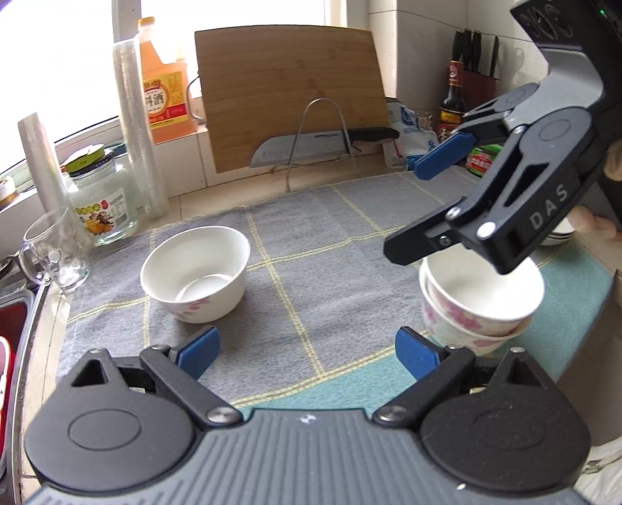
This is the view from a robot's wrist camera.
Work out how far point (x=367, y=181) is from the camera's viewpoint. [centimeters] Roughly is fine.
50 cm
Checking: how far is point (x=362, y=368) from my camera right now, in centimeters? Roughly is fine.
23 cm
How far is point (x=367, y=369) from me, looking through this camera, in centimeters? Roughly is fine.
23 cm
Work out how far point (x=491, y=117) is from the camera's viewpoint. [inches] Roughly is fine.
6 in
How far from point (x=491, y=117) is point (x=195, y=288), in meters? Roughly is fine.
0.31 m
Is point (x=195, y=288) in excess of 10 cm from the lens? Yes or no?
Yes
